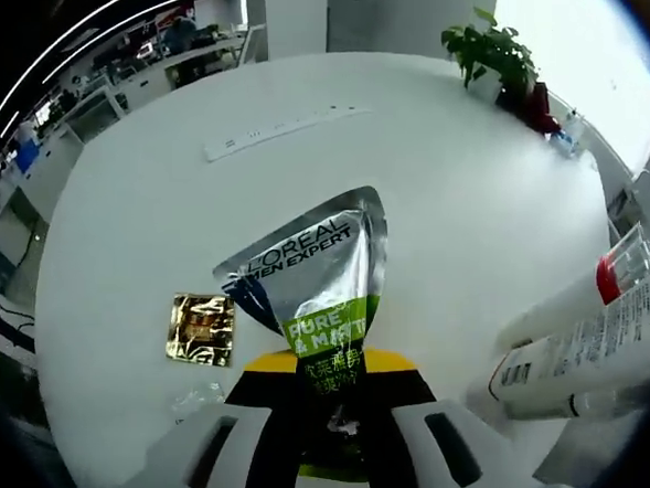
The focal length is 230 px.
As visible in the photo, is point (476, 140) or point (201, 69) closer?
point (476, 140)

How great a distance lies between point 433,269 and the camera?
20.3 centimetres

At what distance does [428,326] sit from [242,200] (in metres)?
0.228

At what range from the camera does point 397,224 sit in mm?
231

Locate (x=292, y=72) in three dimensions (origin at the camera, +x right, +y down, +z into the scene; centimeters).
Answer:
(-9.4, -49.8, 54.2)

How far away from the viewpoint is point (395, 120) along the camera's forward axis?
0.362m

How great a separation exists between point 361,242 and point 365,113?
0.360 meters

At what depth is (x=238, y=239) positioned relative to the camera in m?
0.220

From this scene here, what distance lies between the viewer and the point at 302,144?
1.016ft

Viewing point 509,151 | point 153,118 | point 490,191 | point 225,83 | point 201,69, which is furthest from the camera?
point 201,69

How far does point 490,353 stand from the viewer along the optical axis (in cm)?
15.5

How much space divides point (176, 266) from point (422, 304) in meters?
0.236

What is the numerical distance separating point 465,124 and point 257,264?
0.516 meters

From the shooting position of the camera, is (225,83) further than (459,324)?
Yes

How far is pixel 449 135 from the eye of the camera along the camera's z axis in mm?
351

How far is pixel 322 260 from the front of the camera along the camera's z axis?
0.103 m

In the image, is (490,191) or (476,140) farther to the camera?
(476,140)

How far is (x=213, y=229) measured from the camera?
227 millimetres

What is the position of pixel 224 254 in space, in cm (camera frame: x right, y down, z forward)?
(-9.6, 1.0, 21.0)

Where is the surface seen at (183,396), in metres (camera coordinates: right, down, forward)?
(-0.116, 0.125, 0.135)

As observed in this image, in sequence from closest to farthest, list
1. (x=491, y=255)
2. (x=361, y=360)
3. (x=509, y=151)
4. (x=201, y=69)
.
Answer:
(x=361, y=360) → (x=491, y=255) → (x=509, y=151) → (x=201, y=69)

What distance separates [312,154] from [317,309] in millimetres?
249

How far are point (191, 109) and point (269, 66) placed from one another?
0.353m
